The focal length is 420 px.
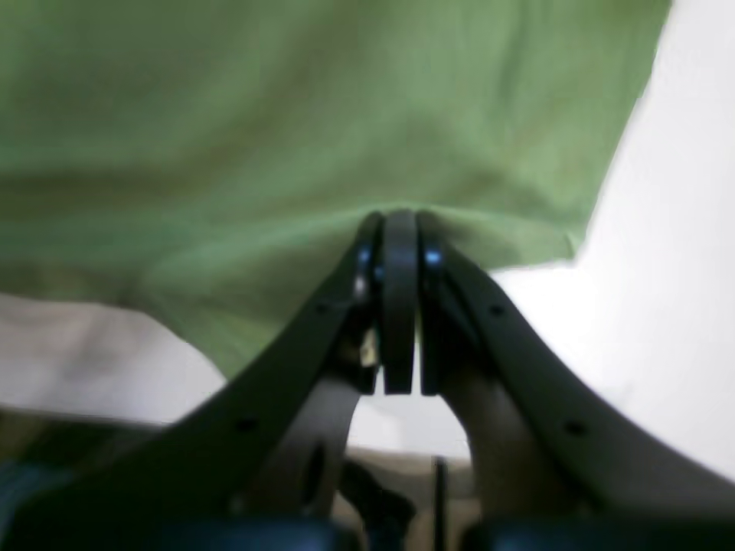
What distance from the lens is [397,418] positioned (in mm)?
239

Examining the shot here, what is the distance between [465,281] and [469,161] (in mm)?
104

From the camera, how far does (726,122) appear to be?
170 mm

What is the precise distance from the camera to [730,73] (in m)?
0.164

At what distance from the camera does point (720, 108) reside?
0.554 feet

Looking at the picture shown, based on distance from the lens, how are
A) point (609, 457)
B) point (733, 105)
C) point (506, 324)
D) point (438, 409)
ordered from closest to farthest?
1. point (609, 457)
2. point (506, 324)
3. point (733, 105)
4. point (438, 409)

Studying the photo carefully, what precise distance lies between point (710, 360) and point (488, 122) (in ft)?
0.551

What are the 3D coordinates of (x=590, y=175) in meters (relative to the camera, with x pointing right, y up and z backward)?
(0.103, 0.046, -0.185)

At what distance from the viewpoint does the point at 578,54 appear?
0.171 metres

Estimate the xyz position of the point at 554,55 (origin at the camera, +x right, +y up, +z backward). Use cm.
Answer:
(8.0, 9.3, -17.1)

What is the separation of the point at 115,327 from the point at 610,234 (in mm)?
270

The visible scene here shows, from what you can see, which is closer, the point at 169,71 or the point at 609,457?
the point at 609,457

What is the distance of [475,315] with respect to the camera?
7.9 centimetres

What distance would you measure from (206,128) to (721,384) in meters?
0.283

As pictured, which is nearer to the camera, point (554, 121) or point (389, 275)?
point (389, 275)

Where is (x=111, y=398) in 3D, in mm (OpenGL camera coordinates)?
(-153, -74, -268)

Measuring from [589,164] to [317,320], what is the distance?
0.162 m

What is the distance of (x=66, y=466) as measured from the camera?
330mm

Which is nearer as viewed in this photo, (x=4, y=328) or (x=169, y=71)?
(x=169, y=71)

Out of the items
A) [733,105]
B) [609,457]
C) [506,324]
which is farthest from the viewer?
[733,105]

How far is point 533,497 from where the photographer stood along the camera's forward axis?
0.190 feet

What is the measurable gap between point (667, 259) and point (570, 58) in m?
0.105

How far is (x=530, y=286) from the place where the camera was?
206mm
